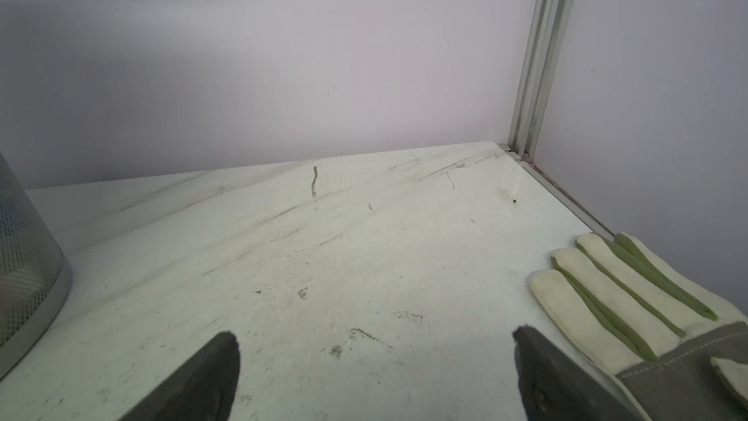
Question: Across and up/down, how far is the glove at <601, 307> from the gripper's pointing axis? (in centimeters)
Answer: Right 16.6 centimeters, then down 8.6 centimeters

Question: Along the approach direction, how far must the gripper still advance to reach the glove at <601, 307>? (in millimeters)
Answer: 84 millimeters

